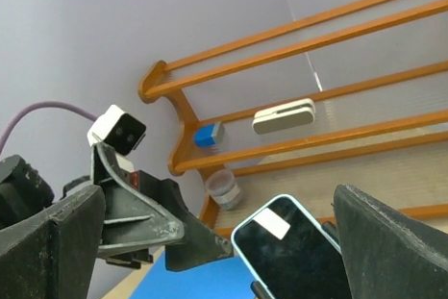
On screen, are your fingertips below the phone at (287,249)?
no
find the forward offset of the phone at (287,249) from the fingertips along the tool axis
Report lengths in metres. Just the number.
0.084
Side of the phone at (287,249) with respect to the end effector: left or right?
right
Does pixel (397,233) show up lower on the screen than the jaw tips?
yes
